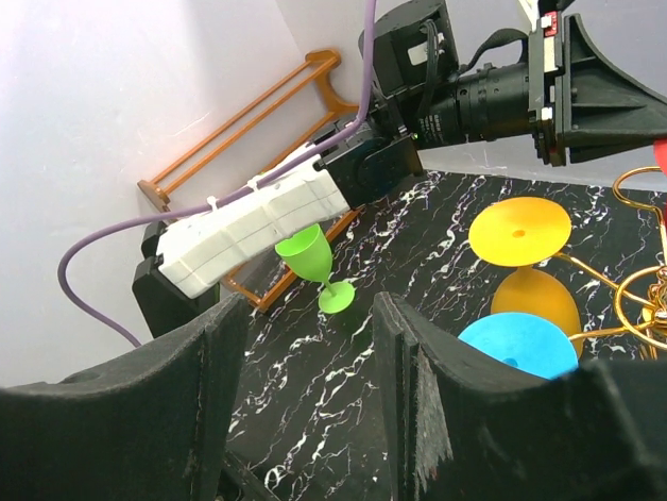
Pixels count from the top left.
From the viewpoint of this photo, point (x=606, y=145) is 31 centimetres away.
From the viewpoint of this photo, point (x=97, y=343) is 81 centimetres away.
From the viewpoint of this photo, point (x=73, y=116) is 69 centimetres away.
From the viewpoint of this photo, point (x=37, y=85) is 65 centimetres away.
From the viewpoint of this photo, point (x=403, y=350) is 10 centimetres away.
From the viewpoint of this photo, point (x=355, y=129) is 35 centimetres away.
